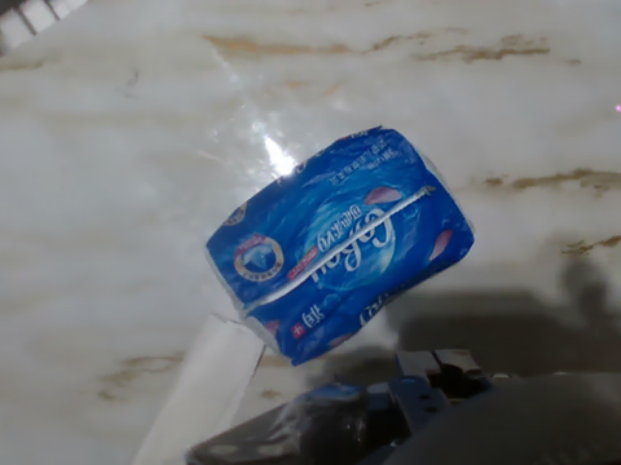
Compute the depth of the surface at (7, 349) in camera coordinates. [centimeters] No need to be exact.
40 centimeters

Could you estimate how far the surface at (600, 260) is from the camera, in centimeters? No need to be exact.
39 centimeters

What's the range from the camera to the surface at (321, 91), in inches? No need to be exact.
15 inches

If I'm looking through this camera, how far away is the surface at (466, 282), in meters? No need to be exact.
0.39 meters

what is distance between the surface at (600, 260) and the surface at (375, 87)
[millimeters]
192 millimeters

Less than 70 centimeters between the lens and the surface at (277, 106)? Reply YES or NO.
YES

